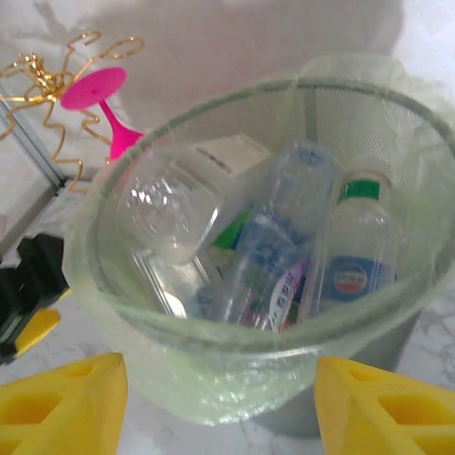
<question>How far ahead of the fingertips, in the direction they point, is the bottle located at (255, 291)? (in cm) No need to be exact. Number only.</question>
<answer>14</answer>
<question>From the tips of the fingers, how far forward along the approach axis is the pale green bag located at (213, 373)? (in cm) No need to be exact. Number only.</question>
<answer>7</answer>
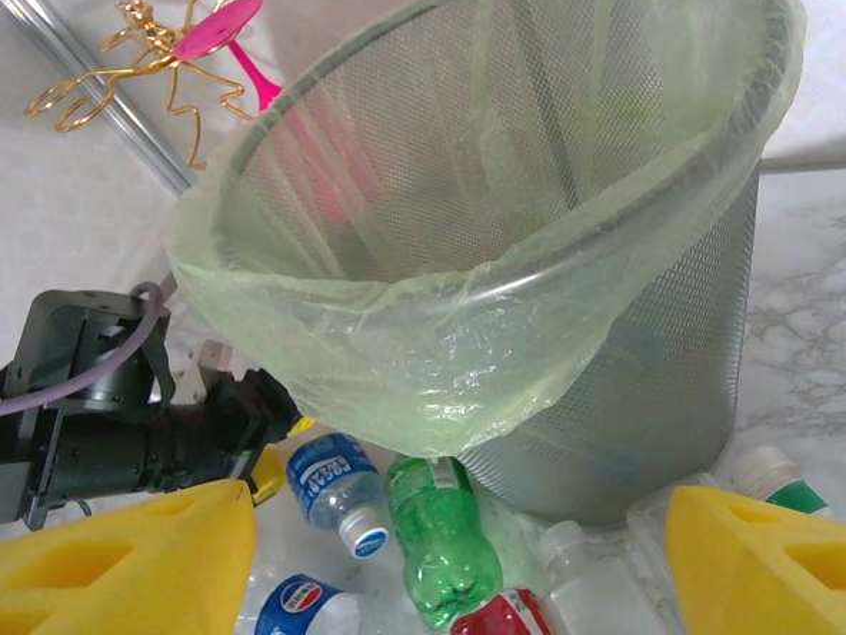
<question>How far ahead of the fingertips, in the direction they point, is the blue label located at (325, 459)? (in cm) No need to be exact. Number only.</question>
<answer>26</answer>
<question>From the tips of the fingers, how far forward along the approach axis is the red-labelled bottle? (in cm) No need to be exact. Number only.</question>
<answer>14</answer>
